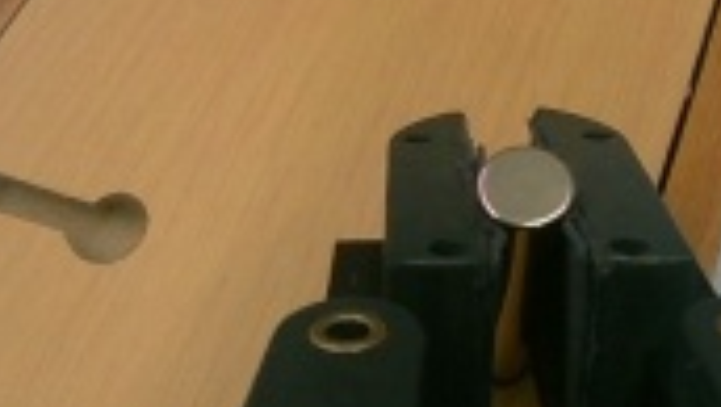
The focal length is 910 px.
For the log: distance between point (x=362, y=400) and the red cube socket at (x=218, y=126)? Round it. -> I can't find the red cube socket in this picture.
camera to point (x=446, y=157) distance pls
Round it. -> roughly 0.09 m
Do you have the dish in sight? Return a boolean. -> false
